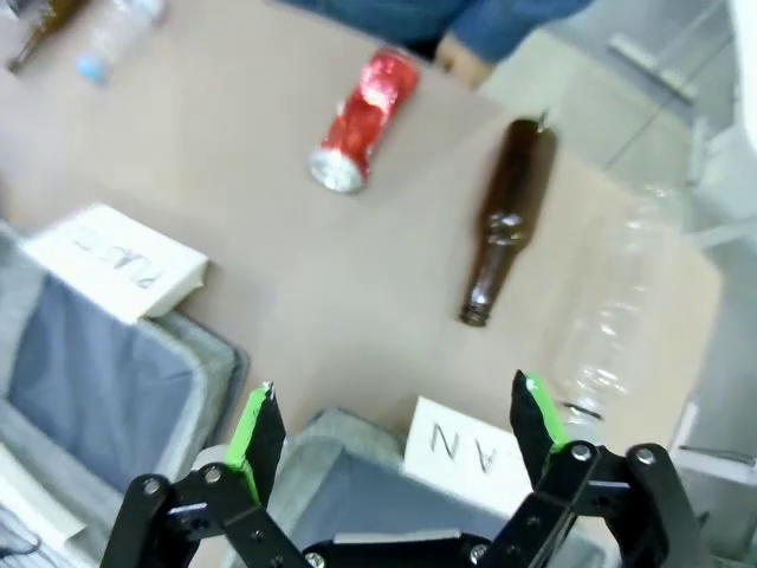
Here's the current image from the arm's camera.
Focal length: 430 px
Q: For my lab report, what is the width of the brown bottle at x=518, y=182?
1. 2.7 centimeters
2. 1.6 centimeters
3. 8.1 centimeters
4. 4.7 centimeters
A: 4.
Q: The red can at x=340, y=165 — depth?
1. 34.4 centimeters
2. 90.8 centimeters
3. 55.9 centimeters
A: 1.
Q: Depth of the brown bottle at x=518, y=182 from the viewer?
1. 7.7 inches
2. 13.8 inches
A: 2.
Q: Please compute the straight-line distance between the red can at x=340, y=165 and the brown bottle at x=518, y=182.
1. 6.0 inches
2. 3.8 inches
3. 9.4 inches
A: 1.
